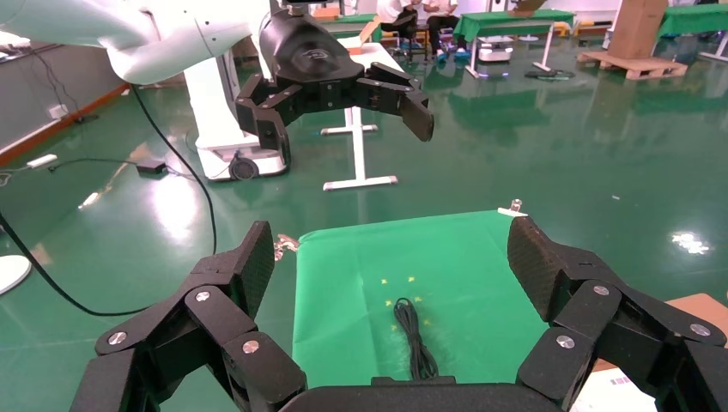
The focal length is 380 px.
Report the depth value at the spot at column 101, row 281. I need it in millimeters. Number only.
1008
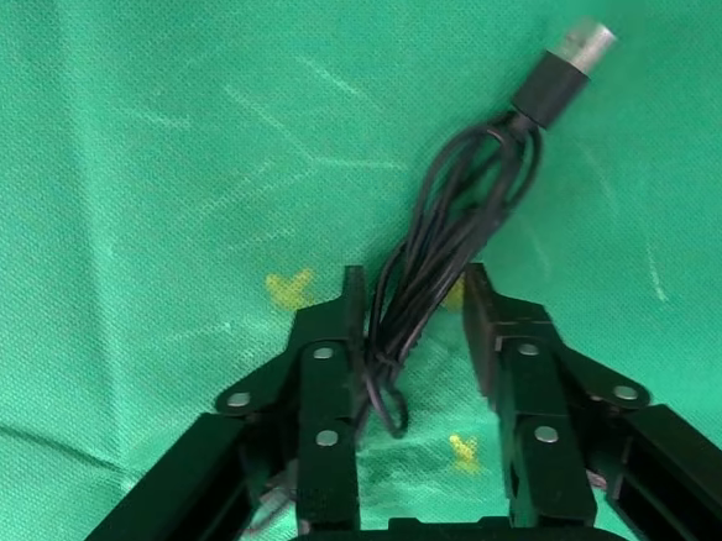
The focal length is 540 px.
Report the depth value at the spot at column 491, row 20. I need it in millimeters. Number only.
175
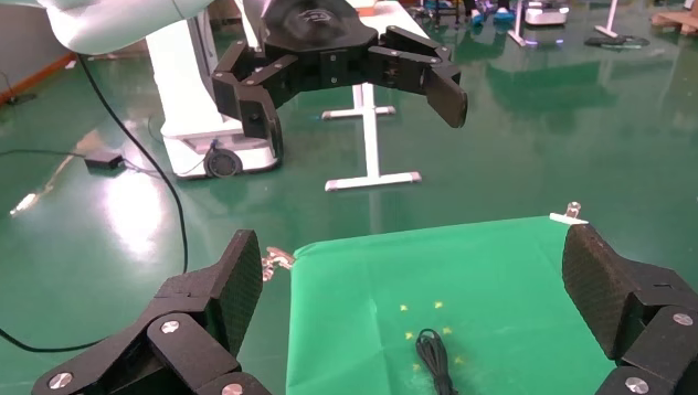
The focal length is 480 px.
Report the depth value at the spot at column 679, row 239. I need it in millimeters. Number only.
999
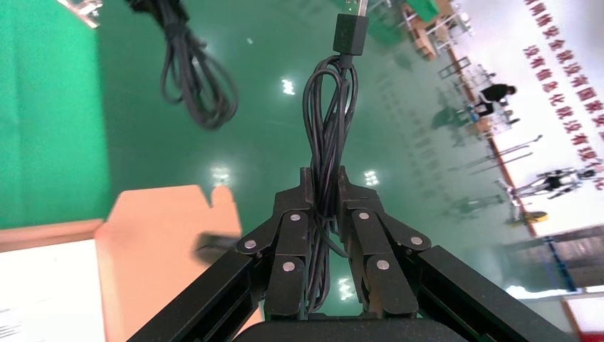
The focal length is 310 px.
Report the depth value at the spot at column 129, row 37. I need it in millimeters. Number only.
682
